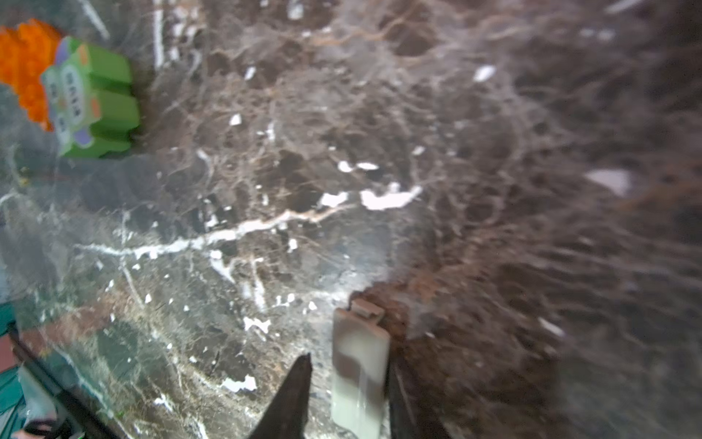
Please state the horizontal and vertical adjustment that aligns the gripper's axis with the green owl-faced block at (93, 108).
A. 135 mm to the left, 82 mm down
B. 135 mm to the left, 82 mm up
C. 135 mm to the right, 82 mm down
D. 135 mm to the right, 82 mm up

B. 135 mm to the left, 82 mm up

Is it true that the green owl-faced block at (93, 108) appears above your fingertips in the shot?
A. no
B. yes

B. yes

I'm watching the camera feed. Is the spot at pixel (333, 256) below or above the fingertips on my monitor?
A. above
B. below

A. above

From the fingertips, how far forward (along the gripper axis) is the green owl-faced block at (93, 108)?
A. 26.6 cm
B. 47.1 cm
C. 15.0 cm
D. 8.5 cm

D. 8.5 cm

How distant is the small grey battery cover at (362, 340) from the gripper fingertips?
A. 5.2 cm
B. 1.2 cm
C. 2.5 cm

B. 1.2 cm

